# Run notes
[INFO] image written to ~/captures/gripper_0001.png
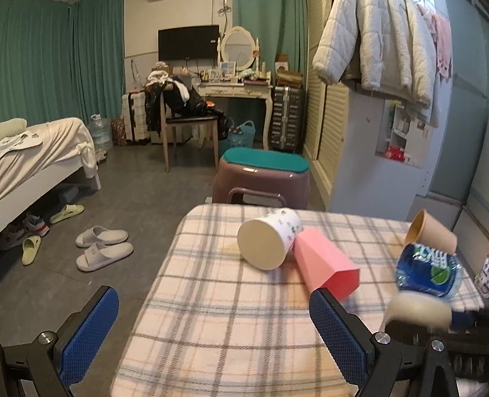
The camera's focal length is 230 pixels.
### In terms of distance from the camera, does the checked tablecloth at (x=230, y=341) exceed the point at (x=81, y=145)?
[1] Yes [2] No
2

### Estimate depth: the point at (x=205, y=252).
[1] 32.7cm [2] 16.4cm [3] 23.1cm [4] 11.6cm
1

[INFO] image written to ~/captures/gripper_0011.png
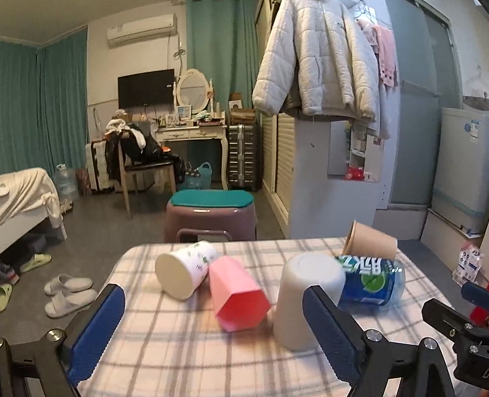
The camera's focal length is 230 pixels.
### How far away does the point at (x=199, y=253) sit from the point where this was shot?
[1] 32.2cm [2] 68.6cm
1

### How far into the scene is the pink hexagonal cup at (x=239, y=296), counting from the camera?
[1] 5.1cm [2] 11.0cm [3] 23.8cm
3

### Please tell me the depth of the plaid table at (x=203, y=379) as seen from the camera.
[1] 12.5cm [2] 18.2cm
2

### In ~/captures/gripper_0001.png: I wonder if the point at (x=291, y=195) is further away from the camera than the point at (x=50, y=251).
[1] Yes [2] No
2

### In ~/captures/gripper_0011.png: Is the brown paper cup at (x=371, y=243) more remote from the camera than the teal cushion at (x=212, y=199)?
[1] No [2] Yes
1

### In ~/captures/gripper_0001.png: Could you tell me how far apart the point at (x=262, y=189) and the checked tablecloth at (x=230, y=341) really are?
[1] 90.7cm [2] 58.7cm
2

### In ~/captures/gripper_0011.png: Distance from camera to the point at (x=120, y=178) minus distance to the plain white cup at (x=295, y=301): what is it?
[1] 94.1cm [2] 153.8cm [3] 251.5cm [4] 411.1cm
2

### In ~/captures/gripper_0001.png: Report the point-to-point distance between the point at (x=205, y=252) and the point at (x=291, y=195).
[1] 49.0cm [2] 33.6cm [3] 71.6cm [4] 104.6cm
1

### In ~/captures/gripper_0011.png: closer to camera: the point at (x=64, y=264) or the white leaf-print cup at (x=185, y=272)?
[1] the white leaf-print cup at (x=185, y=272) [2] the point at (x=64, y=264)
1

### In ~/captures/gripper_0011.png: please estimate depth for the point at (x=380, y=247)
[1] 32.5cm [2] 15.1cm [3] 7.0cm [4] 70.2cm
1

